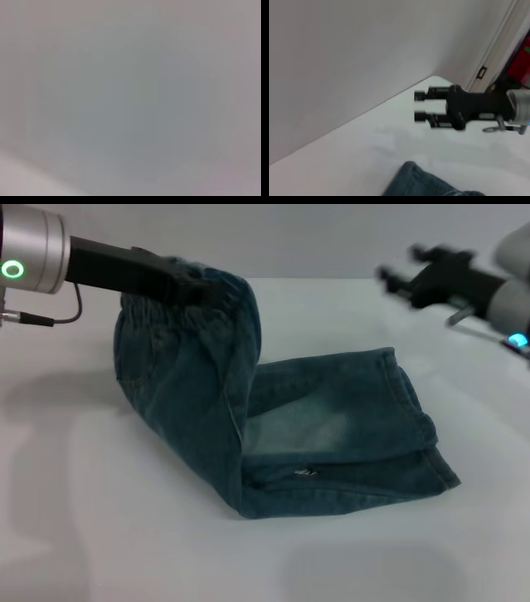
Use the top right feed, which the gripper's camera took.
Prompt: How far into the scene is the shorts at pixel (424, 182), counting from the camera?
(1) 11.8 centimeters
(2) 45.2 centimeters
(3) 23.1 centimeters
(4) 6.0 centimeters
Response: 2

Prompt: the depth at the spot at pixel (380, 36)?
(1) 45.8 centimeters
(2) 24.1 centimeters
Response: 1

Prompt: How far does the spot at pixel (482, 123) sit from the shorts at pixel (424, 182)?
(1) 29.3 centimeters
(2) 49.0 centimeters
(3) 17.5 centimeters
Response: 1

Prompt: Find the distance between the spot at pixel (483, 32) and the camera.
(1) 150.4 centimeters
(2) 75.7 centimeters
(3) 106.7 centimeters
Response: 3

